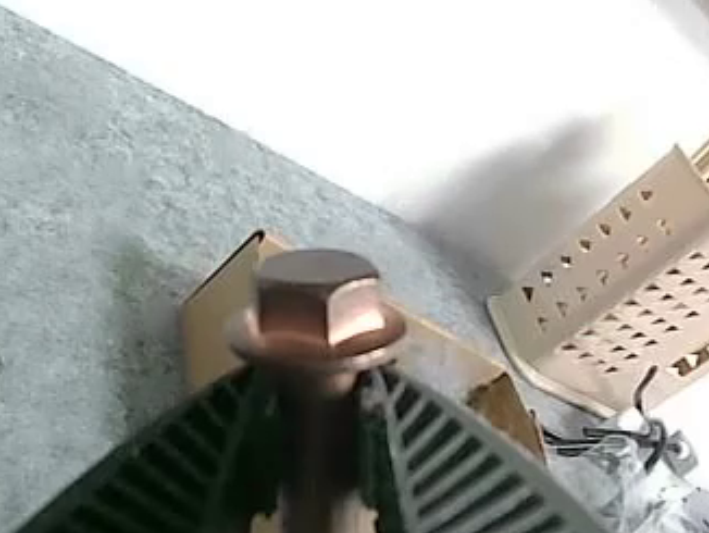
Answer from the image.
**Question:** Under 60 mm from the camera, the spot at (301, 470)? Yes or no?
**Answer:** no

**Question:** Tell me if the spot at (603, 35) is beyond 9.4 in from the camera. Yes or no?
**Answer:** yes

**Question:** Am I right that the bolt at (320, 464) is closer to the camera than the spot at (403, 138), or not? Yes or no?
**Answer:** yes

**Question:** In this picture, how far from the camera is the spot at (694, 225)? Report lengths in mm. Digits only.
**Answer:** 556

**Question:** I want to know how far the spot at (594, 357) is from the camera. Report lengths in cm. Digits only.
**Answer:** 61.3

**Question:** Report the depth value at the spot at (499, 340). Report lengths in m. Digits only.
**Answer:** 0.624

